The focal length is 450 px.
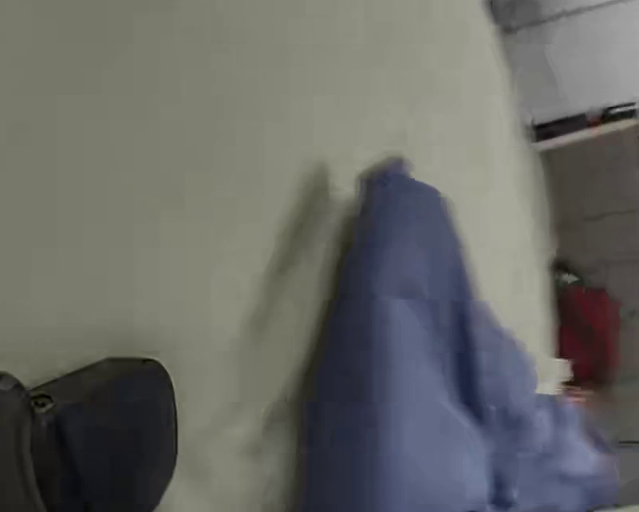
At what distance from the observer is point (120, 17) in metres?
0.103

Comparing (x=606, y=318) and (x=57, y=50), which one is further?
(x=606, y=318)

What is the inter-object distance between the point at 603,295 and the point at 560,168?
0.496 meters

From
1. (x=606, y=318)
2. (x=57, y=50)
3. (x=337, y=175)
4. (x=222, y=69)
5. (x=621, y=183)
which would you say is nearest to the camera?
(x=57, y=50)

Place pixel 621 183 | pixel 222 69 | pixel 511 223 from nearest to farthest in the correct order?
1. pixel 222 69
2. pixel 511 223
3. pixel 621 183

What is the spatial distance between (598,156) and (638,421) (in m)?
0.834

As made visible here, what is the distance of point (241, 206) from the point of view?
14.2 centimetres

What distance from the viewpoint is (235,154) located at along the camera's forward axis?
14.2cm

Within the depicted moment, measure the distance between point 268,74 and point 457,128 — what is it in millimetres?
300

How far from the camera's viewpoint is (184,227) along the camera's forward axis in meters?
0.123

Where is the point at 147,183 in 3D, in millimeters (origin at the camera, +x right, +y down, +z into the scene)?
(-45, -17, 113)

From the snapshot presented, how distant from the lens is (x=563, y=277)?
104.3cm

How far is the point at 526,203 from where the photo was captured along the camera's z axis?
2.720 feet

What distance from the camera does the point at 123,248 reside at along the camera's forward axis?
105 mm

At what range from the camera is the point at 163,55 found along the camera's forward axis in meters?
0.116

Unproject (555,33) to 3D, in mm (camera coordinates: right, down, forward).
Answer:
(1778, -1660, 2815)

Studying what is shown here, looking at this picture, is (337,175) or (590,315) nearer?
(337,175)

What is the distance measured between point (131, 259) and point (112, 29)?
5.8 centimetres

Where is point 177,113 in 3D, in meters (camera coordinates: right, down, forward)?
(-0.041, -0.038, 0.121)

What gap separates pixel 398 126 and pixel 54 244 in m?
0.225

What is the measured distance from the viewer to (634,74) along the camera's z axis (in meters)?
2.358

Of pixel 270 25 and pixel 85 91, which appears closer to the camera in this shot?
pixel 85 91

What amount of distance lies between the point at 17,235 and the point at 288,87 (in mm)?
119
